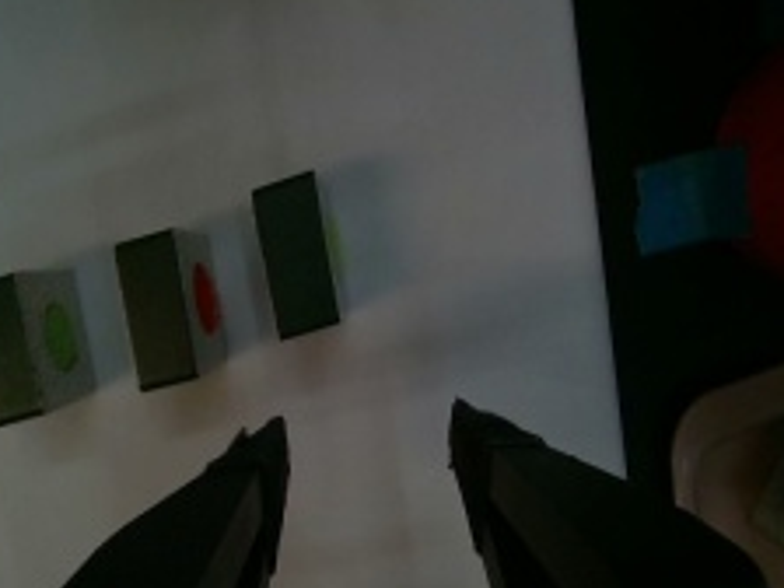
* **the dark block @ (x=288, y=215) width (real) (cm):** 1.9
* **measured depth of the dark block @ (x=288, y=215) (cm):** 17.1
